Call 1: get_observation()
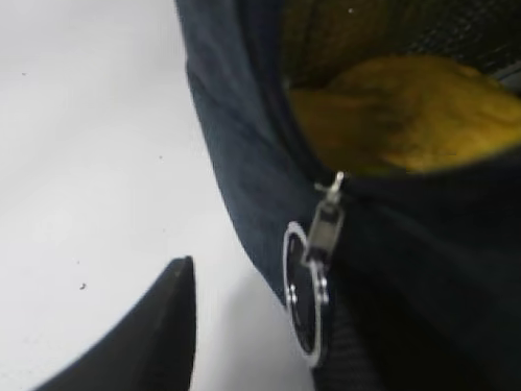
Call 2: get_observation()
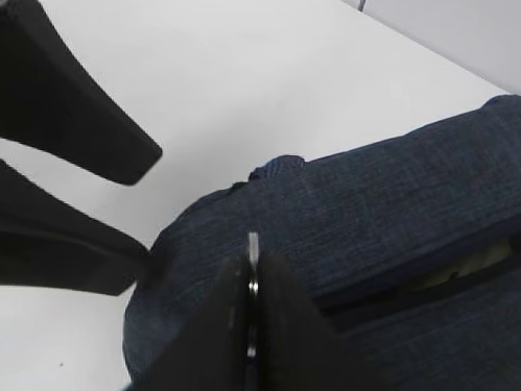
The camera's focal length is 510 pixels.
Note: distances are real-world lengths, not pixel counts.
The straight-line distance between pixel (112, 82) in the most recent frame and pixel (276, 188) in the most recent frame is 35 cm.
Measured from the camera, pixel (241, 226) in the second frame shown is 17 cm away.
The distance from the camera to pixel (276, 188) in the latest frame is 18 cm.
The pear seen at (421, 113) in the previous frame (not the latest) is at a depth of 14 cm.
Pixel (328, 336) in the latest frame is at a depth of 8 cm.
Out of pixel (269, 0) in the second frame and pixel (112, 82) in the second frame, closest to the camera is pixel (112, 82) in the second frame.
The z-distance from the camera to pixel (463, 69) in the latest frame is 53 cm.
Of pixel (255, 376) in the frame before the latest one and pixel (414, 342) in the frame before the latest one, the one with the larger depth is pixel (255, 376) in the frame before the latest one.
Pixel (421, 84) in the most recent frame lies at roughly 51 cm from the camera.
